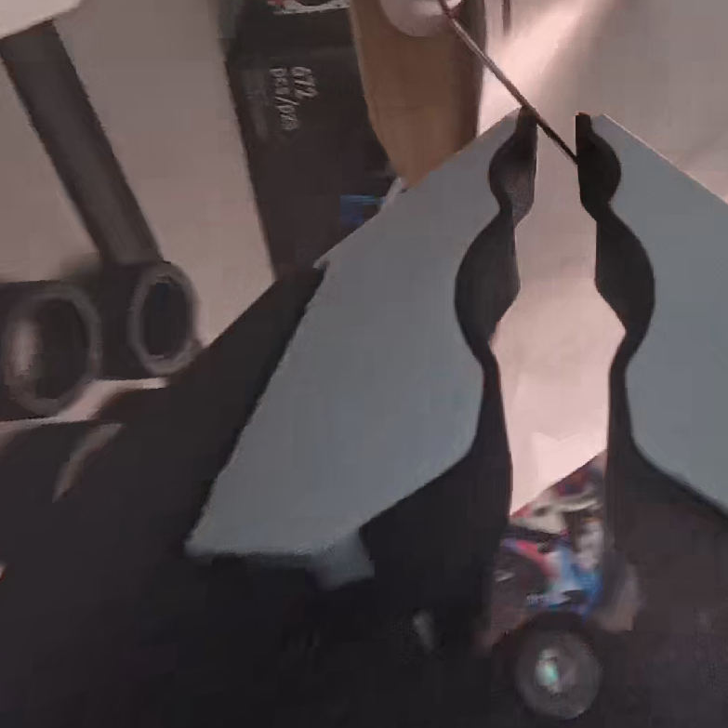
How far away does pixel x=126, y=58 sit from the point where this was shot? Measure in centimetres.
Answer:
32.0 centimetres
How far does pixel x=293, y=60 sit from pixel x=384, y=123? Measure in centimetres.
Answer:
24.2 centimetres
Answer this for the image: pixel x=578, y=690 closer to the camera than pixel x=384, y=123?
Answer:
yes
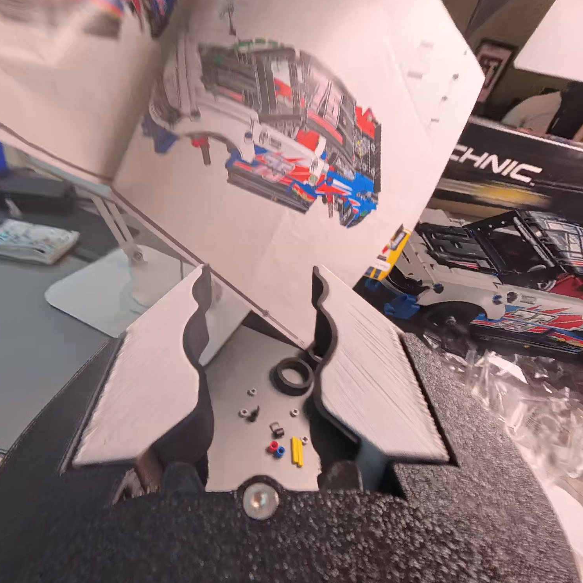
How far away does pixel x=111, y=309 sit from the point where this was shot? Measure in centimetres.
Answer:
36.3 centimetres
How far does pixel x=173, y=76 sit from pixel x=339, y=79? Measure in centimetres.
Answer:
11.7 centimetres
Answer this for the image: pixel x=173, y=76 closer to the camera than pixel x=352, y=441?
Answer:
no
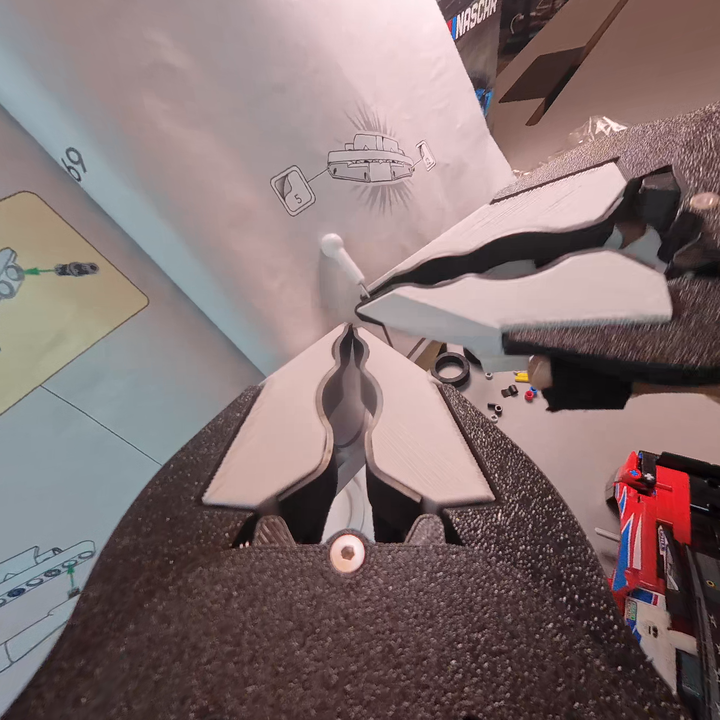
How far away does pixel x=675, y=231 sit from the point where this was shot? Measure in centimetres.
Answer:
9.1 centimetres
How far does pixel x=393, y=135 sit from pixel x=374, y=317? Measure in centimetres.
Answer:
10.7 centimetres
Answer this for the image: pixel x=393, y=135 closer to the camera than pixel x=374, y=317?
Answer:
no
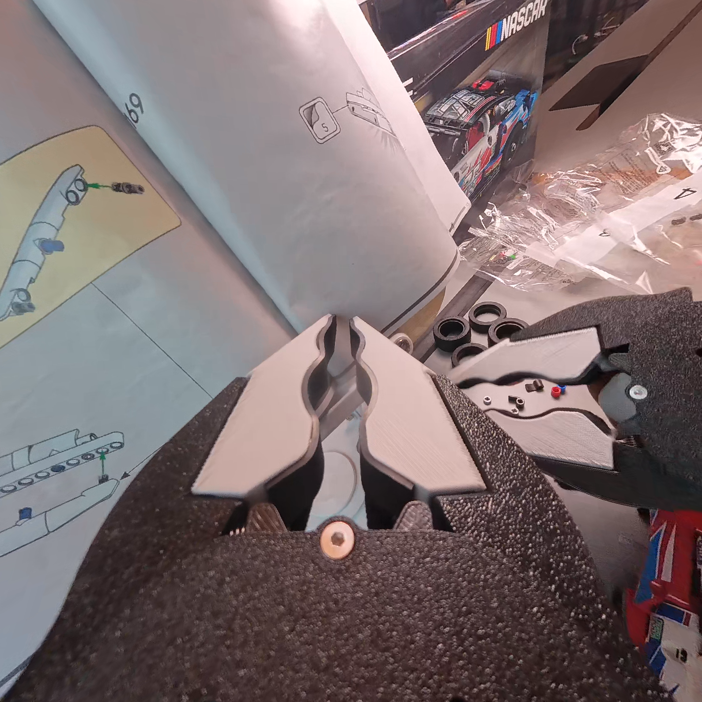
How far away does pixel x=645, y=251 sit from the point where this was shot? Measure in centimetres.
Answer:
30.5 centimetres
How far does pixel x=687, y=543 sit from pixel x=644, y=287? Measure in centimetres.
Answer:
24.5 centimetres
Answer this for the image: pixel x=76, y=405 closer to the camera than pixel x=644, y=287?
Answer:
yes
